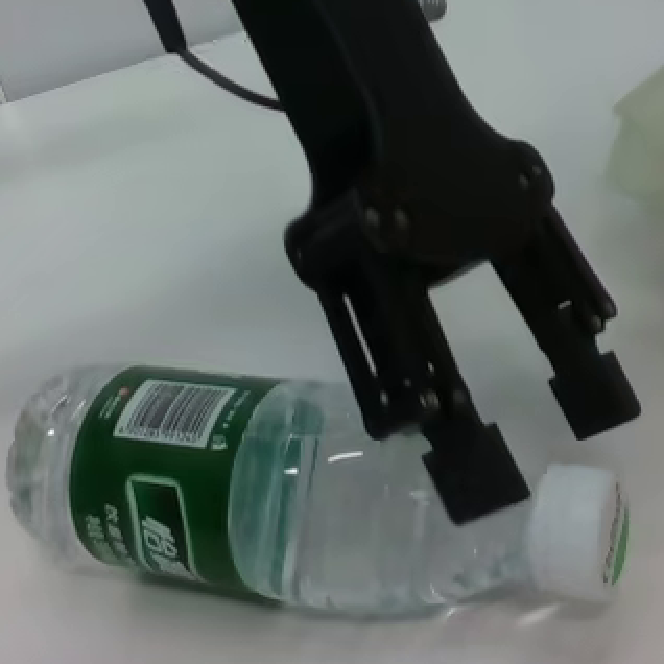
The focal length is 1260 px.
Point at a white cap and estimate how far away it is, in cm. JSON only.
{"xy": [583, 529], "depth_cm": 31.8}
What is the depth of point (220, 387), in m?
0.363
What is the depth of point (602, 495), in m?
0.322
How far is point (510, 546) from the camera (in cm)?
32.7
